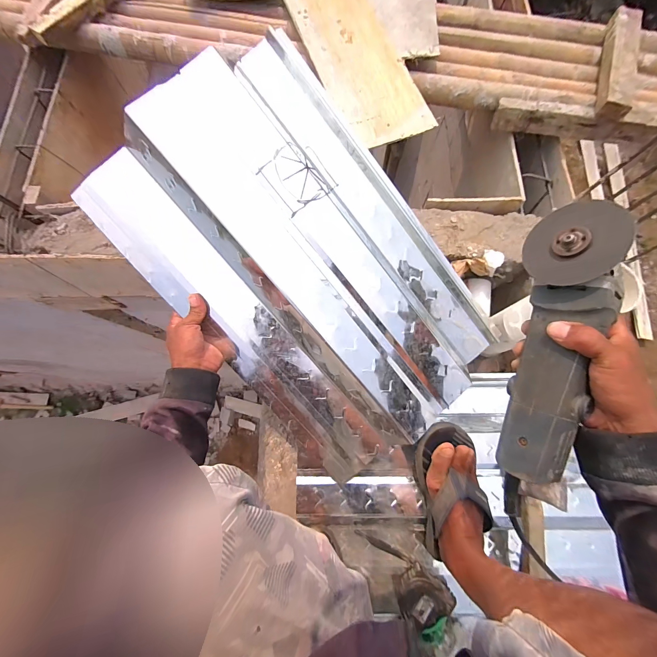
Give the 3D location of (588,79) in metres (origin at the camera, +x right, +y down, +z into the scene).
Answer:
(0.662, -0.634, 0.744)

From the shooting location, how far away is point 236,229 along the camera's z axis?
39.3 cm

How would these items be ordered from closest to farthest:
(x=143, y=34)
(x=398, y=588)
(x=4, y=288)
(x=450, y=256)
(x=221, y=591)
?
1. (x=221, y=591)
2. (x=398, y=588)
3. (x=450, y=256)
4. (x=143, y=34)
5. (x=4, y=288)

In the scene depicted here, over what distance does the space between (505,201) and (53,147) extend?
121.7cm

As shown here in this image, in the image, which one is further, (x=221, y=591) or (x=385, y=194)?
(x=385, y=194)

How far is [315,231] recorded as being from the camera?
0.414m

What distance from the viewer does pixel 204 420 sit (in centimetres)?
38.0

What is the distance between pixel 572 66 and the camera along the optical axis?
0.747 metres

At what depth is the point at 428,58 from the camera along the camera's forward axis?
72.9 centimetres

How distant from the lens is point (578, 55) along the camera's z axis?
2.484 feet

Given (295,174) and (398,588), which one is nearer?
(295,174)

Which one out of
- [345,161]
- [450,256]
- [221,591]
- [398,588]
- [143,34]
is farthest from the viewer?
[143,34]

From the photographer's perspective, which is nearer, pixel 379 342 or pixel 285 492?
pixel 379 342

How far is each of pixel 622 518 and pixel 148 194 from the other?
2.119ft

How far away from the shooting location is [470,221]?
70.9 cm

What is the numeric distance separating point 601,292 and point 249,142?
43.6cm

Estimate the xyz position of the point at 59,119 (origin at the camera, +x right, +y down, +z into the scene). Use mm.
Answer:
(-760, -591, 825)

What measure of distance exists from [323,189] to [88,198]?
326 mm

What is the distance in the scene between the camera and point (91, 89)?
3.116ft

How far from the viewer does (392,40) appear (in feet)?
2.384

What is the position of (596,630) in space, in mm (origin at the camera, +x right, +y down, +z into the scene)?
(183, 206, 199)

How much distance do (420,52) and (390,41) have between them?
0.080 metres

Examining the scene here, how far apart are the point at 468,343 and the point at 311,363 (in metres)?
0.282
